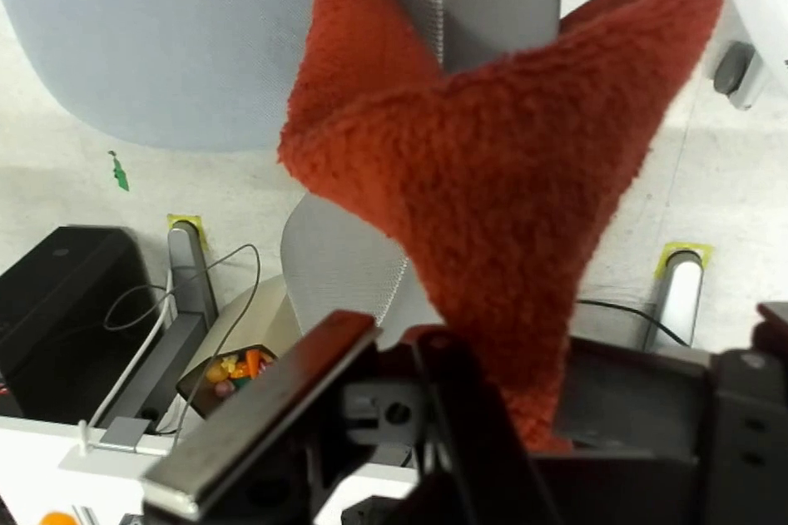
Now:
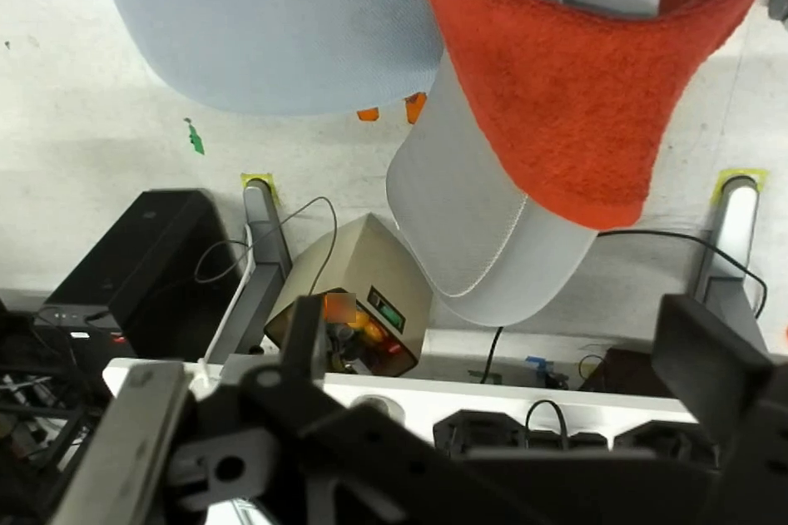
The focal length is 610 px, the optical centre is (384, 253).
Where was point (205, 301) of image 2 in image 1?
[115, 350]
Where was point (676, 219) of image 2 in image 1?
[620, 290]
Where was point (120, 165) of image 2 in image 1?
[36, 197]
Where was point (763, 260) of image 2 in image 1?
[707, 339]
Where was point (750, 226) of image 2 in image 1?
[694, 303]
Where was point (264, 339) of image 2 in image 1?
[176, 396]
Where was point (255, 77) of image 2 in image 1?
[159, 106]
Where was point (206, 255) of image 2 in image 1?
[121, 300]
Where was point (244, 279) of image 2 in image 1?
[154, 329]
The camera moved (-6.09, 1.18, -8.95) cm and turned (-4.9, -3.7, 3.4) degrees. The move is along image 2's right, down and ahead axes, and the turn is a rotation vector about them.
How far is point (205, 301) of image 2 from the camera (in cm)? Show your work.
In image 1: (115, 350)
Lens distortion: small
Without the rotation = (115, 350) rotated by (4.9, 3.7, -3.4) degrees = (168, 309)
Disparity in x = 168 − 205 = -37 px
Pixels from centre = 168 − 384 = -216 px
Depth = (focal length × move right − pixels from centre × move ahead) / disparity = (610 × (-6.09) − (-216) × (-8.95)) / (-37) = (-3714.9 − 1933.2) / (-37) = -5648.1 / (-37) = 152.7 cm
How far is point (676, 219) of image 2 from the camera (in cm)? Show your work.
In image 1: (620, 290)
Lens distortion: small
Without the rotation = (620, 290) rotated by (4.9, 3.7, -3.4) degrees = (667, 222)
Disparity in x = 667 − 676 = -9 px, too small to triangulate
Depth ≈ 134.2 cm
